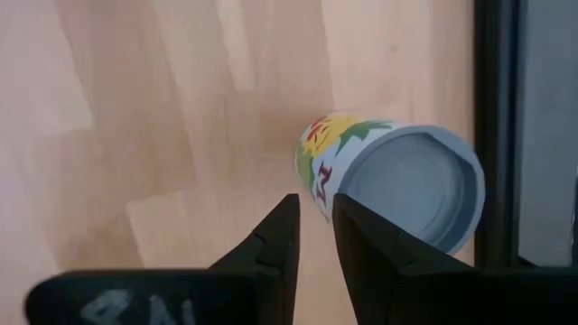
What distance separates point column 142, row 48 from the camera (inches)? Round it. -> 6 inches, roughly.
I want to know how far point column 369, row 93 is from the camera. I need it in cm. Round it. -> 19 centimeters or so.
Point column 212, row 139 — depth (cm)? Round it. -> 18 centimeters from the camera.
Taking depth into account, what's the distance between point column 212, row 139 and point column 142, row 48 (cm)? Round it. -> Close to 6 centimeters.
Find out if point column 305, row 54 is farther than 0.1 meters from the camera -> Yes
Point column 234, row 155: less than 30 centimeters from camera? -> Yes
